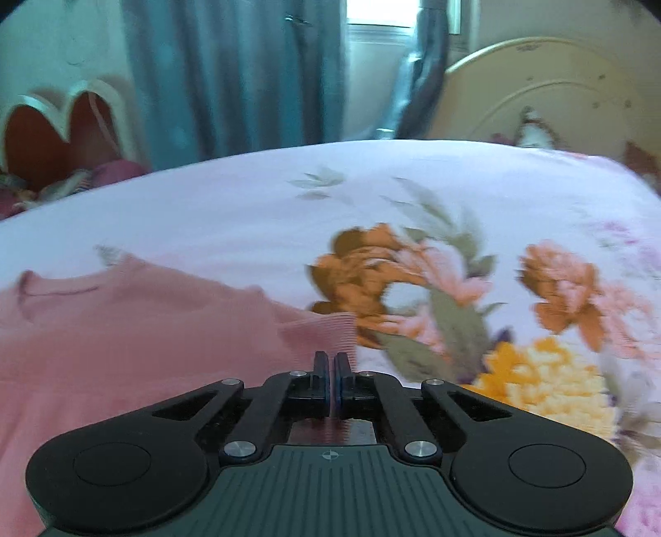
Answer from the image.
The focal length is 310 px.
Out of the cream headboard at (537, 91) and the white bedsheet at (247, 206), which is closer in? -> the white bedsheet
Looking at this photo, what's the depth of the spot at pixel (196, 144) in cm? Round it. Say it as you would aloud. -> one hundred centimetres
Which is farther out, the spot at pixel (469, 178) or the spot at pixel (177, 253)? -> the spot at pixel (469, 178)
how far is it the white bedsheet at (247, 206) to the cream headboard at (537, 91)
Use cm. Round it. Say it as you would aloud. -> one hundred twenty-seven centimetres
does the camera sit more than 20 centimetres from the spot at pixel (405, 405) -> no
Does the spot at pixel (187, 202) lie farther from the camera than the spot at pixel (142, 133)? -> no
At what distance from the camera does the spot at pixel (505, 168) appear in cm? Round it. Say it as you would aloud. -> thirty-one centimetres
